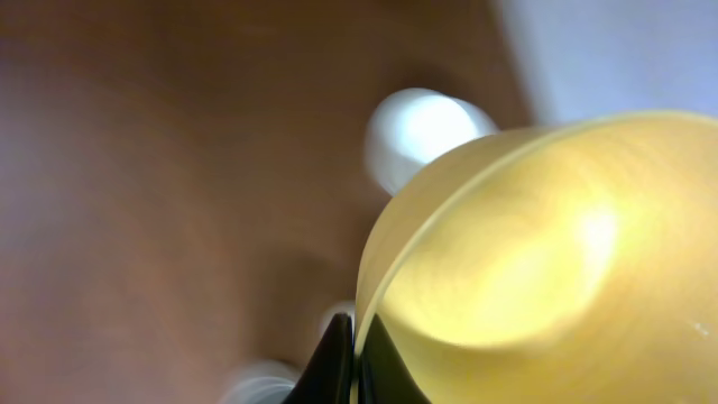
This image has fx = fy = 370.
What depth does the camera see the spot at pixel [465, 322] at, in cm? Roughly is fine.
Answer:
14 cm
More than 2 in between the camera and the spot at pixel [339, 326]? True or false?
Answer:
True
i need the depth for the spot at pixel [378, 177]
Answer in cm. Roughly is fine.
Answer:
38 cm
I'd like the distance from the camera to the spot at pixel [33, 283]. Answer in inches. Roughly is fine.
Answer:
11 in
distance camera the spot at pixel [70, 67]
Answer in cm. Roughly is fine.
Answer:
30 cm
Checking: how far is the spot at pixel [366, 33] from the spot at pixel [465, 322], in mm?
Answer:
344 mm
